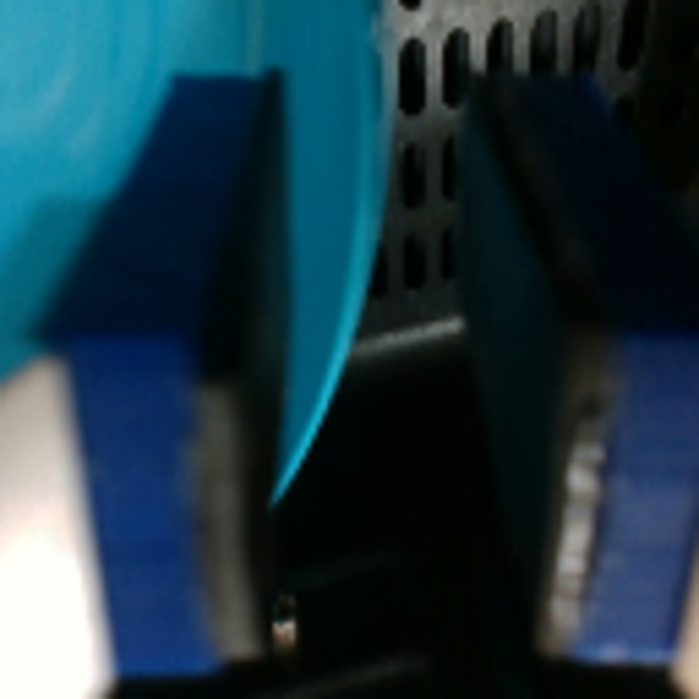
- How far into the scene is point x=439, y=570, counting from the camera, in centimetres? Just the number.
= 31.4
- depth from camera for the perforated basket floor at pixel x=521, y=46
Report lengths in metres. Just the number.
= 0.265
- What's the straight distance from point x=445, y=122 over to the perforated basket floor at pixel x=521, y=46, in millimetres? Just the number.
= 36
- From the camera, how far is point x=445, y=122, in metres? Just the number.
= 0.271
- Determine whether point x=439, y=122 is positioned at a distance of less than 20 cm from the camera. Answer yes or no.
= No.
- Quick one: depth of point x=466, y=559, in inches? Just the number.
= 12.4
